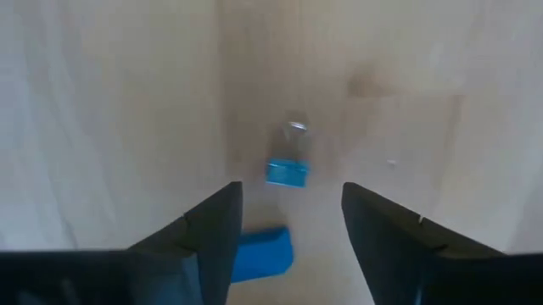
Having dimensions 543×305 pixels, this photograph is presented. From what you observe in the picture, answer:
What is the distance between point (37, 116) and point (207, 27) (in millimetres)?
71

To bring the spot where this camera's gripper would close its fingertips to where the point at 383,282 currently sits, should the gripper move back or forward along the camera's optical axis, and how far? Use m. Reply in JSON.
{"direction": "back", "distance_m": 0.032}

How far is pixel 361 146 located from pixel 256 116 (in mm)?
46

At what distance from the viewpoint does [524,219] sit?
136mm

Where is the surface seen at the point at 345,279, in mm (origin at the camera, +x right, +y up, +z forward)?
(38, -65, 139)

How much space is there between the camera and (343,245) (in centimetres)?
13.2

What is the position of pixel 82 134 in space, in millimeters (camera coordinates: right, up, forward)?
(-71, 7, 103)

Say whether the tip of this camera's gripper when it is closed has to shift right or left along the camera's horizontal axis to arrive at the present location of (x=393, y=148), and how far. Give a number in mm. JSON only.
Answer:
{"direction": "right", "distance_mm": 42}

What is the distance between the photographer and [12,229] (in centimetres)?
11.4

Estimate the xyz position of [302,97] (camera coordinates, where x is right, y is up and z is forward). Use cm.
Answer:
(1.2, 2.1, 10.6)

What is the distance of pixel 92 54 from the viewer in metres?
0.094

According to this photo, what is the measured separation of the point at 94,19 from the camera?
3.58 inches

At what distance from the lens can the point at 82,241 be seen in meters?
0.119

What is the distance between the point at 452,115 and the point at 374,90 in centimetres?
3.7

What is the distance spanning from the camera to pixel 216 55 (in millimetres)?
98

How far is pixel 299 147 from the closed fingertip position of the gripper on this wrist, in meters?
0.021

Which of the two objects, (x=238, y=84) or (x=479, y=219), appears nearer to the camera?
(x=238, y=84)

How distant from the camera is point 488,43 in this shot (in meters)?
0.105

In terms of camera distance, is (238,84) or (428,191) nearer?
(238,84)

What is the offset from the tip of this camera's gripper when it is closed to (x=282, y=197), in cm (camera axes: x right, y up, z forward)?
(-0.5, -0.1, 1.1)

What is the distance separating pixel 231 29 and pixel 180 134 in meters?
0.043

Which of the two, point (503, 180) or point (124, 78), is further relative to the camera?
point (503, 180)

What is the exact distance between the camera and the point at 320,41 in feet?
0.326

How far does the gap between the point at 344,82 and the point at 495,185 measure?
9.1cm

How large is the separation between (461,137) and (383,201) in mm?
63
